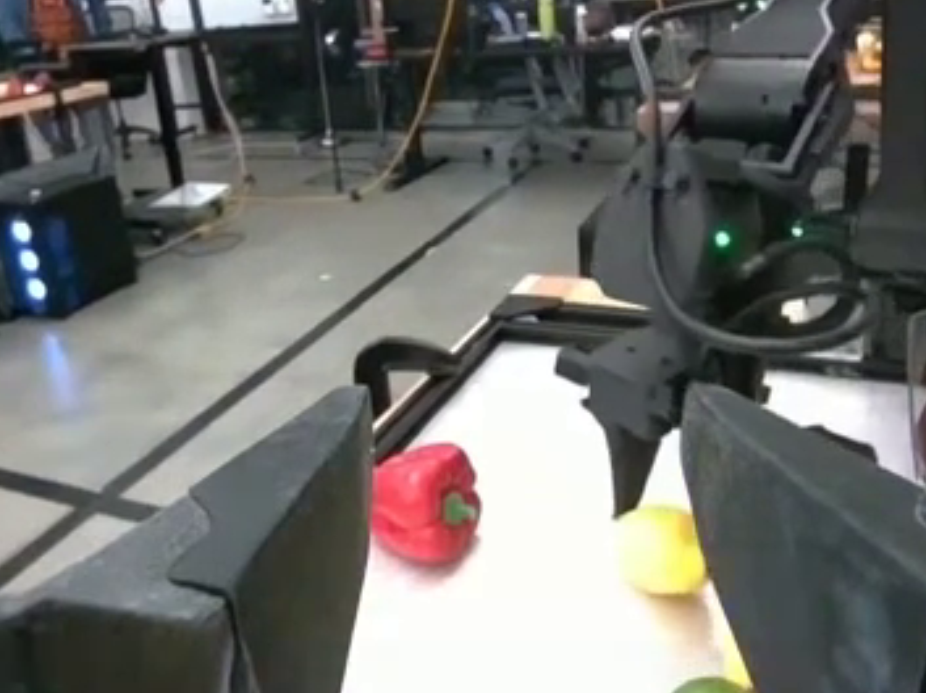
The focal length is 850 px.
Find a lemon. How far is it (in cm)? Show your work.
Position in the image: (662, 549)
Opposite edges: (661, 505), (661, 597)
Apparent size = 597 - 505 = 92 px
Actual size ≈ 5.2 cm
Depth = focal length * actual size / apparent size = 850 * 5.2 / 92 = 48.0 cm
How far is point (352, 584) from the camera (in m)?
0.09
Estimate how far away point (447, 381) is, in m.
0.74
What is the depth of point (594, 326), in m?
0.84
